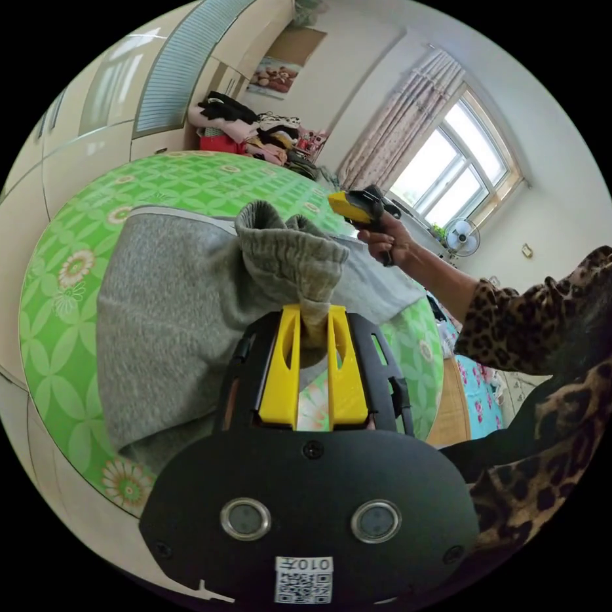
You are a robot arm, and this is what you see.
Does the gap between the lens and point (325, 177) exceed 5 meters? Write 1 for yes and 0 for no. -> 0
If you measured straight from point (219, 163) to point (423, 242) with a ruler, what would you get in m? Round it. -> 3.2 meters
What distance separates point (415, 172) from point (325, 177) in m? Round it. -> 1.6 meters
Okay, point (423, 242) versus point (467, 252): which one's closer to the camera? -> point (467, 252)
